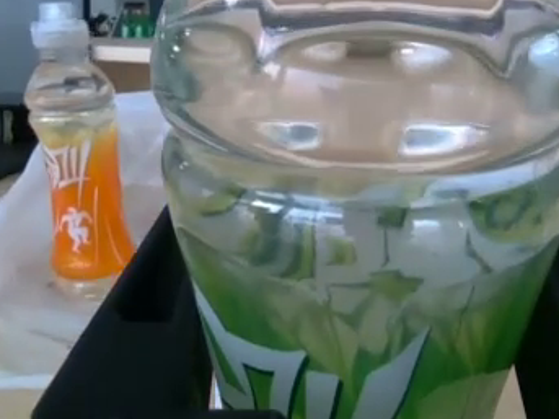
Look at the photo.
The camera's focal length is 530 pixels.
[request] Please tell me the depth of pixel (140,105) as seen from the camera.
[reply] 54.6cm
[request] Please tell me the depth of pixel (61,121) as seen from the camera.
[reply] 41.4cm
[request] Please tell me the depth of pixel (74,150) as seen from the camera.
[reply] 42.2cm
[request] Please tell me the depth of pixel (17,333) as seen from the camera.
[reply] 40.1cm
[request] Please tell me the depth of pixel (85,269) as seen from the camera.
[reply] 45.7cm
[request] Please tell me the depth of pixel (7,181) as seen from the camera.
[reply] 76.9cm
